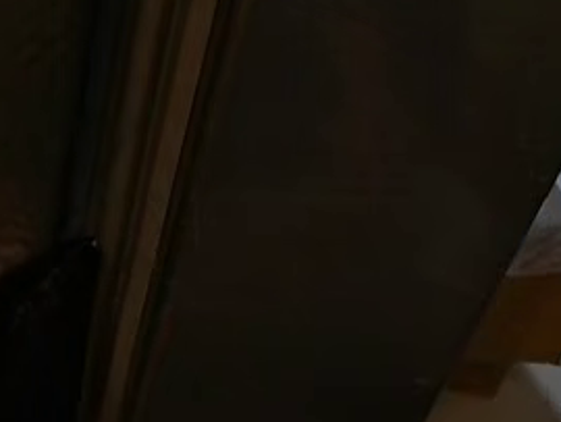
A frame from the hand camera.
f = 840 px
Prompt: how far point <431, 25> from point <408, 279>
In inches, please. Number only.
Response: 1.4

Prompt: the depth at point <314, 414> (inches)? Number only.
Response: 5.0

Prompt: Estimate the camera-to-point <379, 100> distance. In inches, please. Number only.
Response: 3.7

